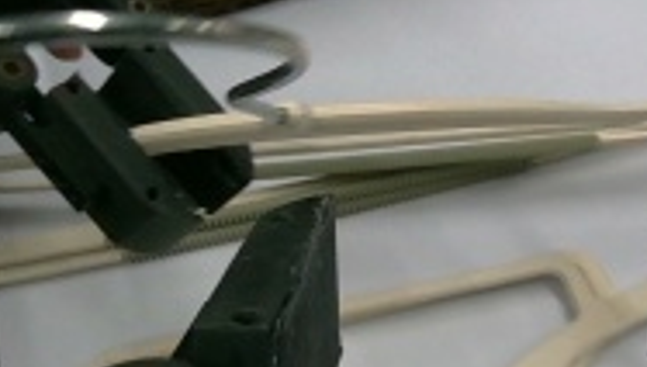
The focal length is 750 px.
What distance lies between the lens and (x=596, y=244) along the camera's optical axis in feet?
0.776

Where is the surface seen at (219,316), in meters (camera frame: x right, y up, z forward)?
(-0.010, -0.013, 0.075)

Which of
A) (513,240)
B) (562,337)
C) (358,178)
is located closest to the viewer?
(562,337)

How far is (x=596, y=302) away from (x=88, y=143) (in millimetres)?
147

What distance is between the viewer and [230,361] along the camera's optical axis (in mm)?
73

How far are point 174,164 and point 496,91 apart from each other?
165 millimetres

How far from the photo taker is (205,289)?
25.6 cm

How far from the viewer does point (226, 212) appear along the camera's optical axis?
0.270m

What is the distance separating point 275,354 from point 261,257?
1.7 cm

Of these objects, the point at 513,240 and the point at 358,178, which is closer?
the point at 513,240

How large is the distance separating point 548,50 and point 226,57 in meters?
0.147

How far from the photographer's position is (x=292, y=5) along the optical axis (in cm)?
38.5

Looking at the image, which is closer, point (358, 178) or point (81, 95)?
point (81, 95)

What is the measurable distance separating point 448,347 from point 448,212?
5.6cm

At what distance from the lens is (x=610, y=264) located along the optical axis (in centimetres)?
23.0

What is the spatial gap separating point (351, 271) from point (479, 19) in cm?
15.8

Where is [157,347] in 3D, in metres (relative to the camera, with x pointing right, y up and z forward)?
(-0.050, -0.051, 0.242)

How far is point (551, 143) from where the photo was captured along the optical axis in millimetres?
262

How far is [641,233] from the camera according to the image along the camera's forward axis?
23.6 centimetres

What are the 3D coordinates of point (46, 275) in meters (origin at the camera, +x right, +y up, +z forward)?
(-0.093, -0.032, 0.274)

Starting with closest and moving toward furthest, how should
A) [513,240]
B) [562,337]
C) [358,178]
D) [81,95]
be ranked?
[81,95]
[562,337]
[513,240]
[358,178]

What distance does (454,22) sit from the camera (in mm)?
350

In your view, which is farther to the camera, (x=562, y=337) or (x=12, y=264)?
(x=12, y=264)
